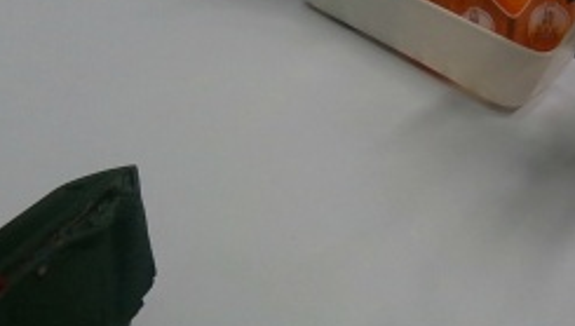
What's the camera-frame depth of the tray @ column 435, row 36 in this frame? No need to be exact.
Roughly 37 cm from the viewpoint.
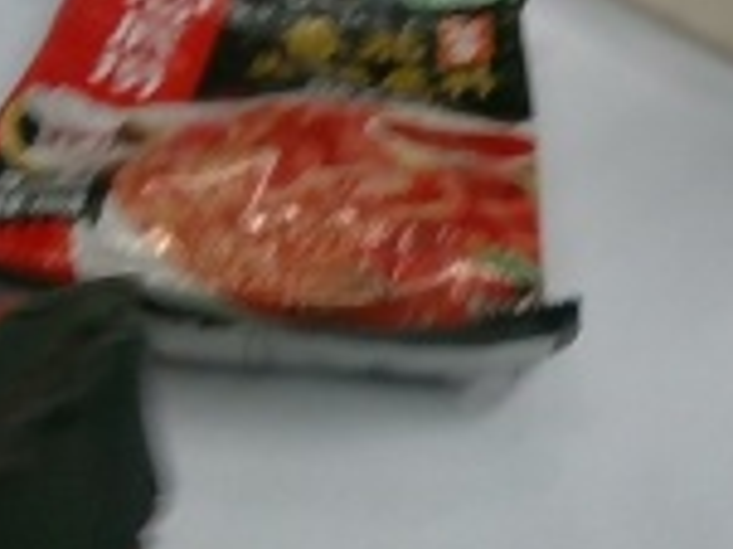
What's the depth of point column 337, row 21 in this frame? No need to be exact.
Roughly 36 cm from the viewpoint.
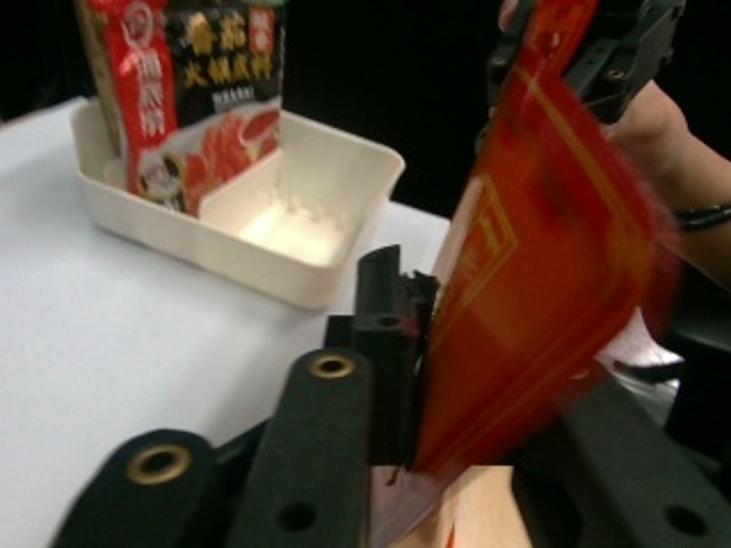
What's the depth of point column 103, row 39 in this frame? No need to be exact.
Roughly 31 cm from the viewpoint.
